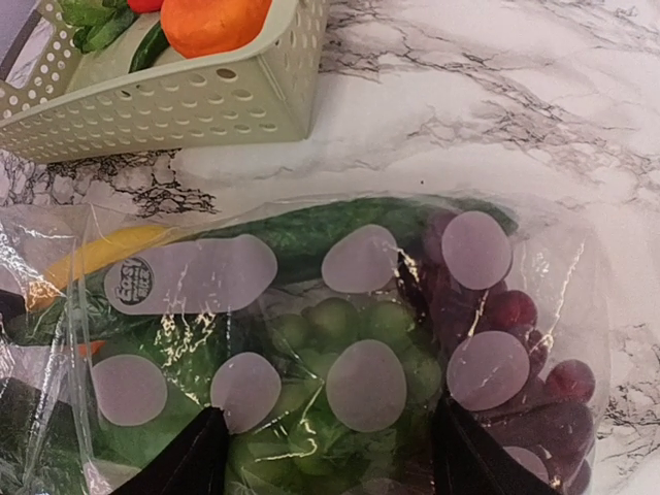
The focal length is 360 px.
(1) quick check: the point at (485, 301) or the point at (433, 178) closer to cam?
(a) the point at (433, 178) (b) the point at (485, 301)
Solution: (b) the point at (485, 301)
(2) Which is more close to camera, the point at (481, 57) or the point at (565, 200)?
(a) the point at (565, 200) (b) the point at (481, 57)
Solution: (a) the point at (565, 200)
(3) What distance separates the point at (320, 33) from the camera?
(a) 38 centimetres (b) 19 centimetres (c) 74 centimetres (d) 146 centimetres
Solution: (b) 19 centimetres
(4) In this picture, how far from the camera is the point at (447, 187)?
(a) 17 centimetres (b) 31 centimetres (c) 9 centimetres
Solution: (a) 17 centimetres
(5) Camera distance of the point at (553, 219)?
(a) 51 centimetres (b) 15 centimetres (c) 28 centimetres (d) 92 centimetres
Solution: (b) 15 centimetres
